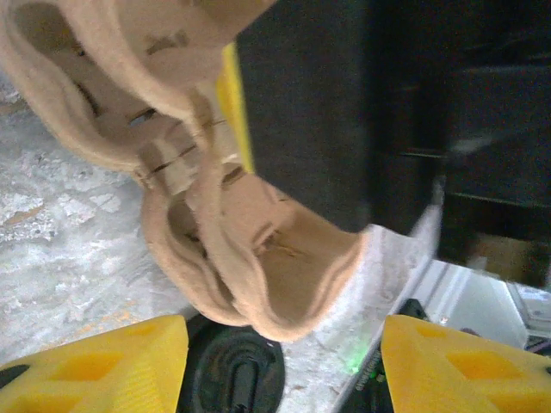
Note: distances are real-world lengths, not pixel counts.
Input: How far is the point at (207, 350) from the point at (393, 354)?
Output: Somewhere around 14.9 cm.
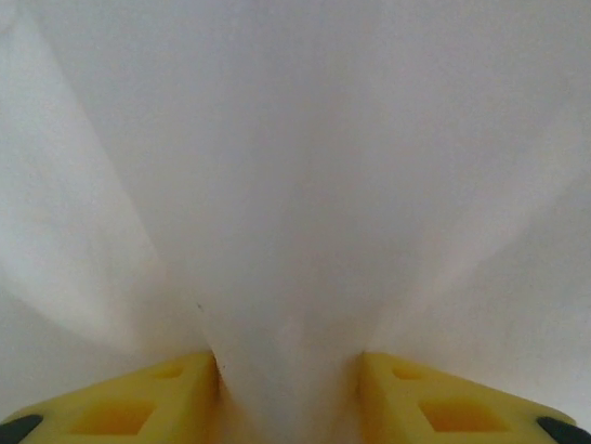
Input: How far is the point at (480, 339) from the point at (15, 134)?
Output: Somewhere around 10.3 cm.
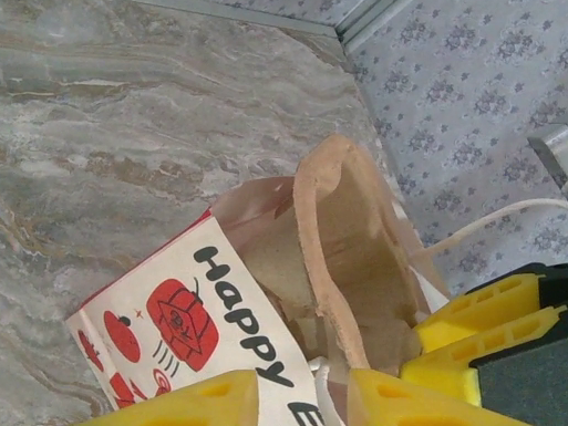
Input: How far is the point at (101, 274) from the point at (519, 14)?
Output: Somewhere around 65.7 cm.
